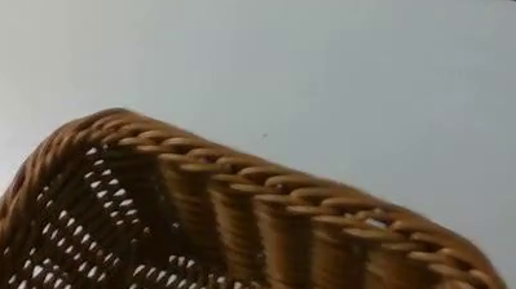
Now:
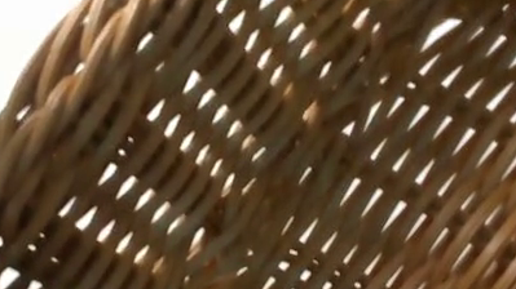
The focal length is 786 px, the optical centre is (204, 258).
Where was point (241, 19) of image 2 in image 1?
[24, 284]
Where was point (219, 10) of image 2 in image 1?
[10, 282]
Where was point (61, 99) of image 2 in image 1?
out of view
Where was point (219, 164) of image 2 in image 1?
out of view
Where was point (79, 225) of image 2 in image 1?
out of view
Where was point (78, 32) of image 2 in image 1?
out of view
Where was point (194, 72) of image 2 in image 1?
out of view
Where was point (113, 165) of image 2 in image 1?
out of view
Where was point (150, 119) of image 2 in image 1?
out of view
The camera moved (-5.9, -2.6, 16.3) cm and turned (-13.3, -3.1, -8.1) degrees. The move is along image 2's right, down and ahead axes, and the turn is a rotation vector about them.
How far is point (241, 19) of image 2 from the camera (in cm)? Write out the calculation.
Match in image 1: (24, 284)
Lens distortion: small
With the camera's turn undone = (24, 284) rotated by (13.3, 3.1, 8.1) degrees = (76, 77)
Disparity in x = 76 - 241 = -165 px
Pixels from centre = 76 - 204 = -128 px
Depth = (focal length × move right - pixels from centre × move ahead) / disparity = (786 × (-5.9) - (-128) × 16.3) / (-165) = (-4637.4 - (-2086.4)) / (-165) = -2551 / (-165) = 15.5 cm
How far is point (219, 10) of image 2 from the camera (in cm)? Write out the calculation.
Match in image 1: (10, 282)
Lens distortion: small
With the camera's turn undone = (10, 282) rotated by (13.3, 3.1, 8.1) degrees = (62, 73)
Disparity in x = 62 - 219 = -157 px
Pixels from centre = 62 - 204 = -142 px
Depth = (focal length × move right - pixels from centre × move ahead) / disparity = (786 × (-5.9) - (-142) × 16.3) / (-157) = (-4637.4 - (-2314.6)) / (-157) = -2322.8 / (-157) = 14.8 cm
